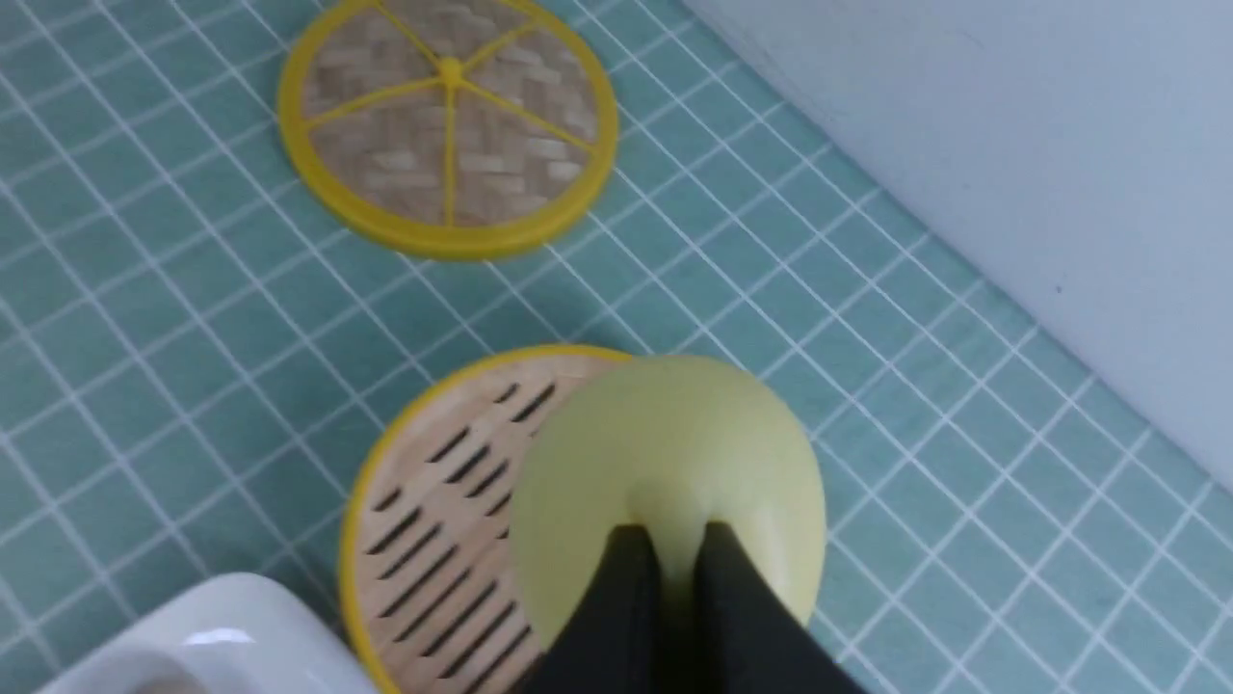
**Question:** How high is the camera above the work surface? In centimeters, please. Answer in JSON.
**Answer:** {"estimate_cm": 49.4}

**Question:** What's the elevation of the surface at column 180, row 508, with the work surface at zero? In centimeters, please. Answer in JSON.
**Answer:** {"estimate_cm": 0.0}

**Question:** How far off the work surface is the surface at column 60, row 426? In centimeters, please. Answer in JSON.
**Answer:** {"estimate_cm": 0.0}

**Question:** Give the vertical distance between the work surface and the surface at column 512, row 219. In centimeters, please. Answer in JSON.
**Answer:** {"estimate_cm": 2.4}

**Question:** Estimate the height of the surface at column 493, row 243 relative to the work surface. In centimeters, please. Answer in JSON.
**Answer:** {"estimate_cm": 2.2}

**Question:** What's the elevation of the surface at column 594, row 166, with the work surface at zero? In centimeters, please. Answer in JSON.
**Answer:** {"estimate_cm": 2.5}

